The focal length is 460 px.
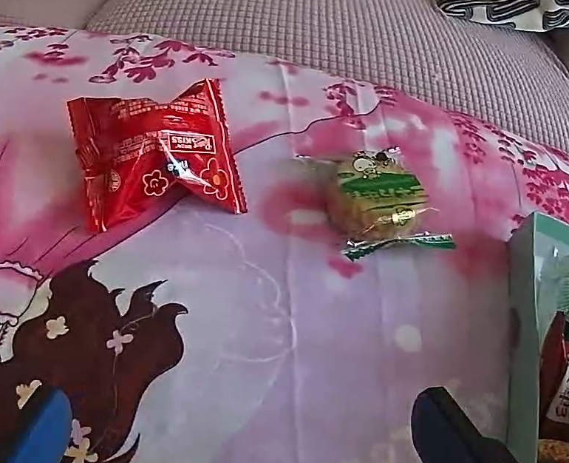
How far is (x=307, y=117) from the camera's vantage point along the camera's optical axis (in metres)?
0.281

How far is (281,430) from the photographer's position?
0.542 feet

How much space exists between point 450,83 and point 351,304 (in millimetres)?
256

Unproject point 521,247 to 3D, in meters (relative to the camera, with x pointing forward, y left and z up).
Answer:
(0.232, -0.134, -0.007)

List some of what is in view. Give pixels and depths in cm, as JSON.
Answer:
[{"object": "red pack", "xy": [152, 154], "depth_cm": 19.5}]

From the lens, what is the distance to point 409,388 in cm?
18.6

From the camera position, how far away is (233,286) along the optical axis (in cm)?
20.0

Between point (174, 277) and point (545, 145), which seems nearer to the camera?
point (174, 277)

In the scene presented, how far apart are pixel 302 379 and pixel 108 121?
0.474 feet

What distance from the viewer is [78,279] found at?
186 mm

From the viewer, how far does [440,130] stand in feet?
0.986

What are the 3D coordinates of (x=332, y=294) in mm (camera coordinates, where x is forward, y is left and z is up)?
(208, -23, -29)

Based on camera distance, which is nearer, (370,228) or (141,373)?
(141,373)

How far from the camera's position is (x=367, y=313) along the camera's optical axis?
0.205 meters

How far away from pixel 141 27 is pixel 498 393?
38.3 centimetres

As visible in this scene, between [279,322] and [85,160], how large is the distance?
0.120 metres

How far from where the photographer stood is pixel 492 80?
0.376 meters
